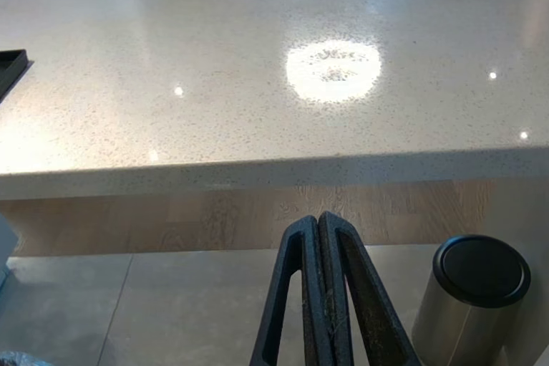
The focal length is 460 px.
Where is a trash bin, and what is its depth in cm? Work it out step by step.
Pixel: (478, 283)
Opposite edges: (427, 289), (511, 323)
Size in the image = √((511 − 427)² + (323 − 289)²) = 91 px
Actual size ≈ 19.0 cm
Distance = focal length × actual size ÷ size in the image = 460 × 19.0 ÷ 91 = 96.0 cm
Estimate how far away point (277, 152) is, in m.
0.467
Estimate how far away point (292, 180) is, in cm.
47.6
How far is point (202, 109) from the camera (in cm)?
53.3
